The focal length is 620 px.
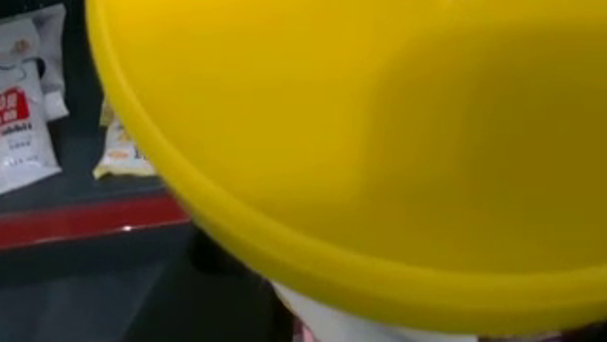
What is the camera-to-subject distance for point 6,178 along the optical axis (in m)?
0.733

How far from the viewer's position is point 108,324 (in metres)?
1.073

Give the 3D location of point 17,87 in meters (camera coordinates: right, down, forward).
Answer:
(-0.327, -0.098, 0.751)

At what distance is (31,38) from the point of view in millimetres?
779

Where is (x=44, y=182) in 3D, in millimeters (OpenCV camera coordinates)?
(-289, 11, 741)

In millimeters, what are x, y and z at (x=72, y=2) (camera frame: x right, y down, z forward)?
(-299, -221, 831)

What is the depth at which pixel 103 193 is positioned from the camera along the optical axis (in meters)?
0.730

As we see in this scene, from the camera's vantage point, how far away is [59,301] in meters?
1.098

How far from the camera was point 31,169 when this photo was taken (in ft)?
2.410

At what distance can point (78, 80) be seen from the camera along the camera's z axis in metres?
0.797

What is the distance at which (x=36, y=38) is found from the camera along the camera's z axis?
30.74 inches

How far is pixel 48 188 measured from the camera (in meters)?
0.739
